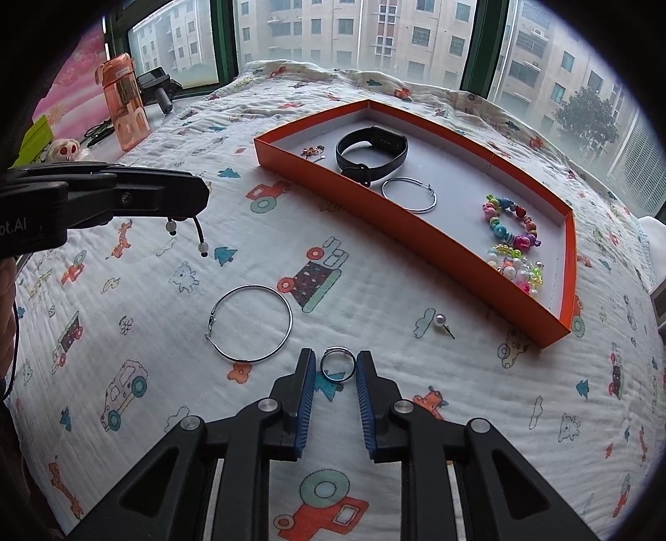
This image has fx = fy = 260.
(1) How far does the camera sit from the spot at 205,93? No need to be exact.
Solution: Maybe 520 millimeters.
(2) In this image, is the spot at 408,181 over 100 millimeters away from the camera? (yes/no)
Solution: yes
(3) Report the depth value at the spot at 190,219. No need to be exact.
Solution: About 187 millimeters from the camera.
(4) Estimate the distance from the camera to the spot at 361,201. No need to be exact.
Solution: Around 173 millimeters.
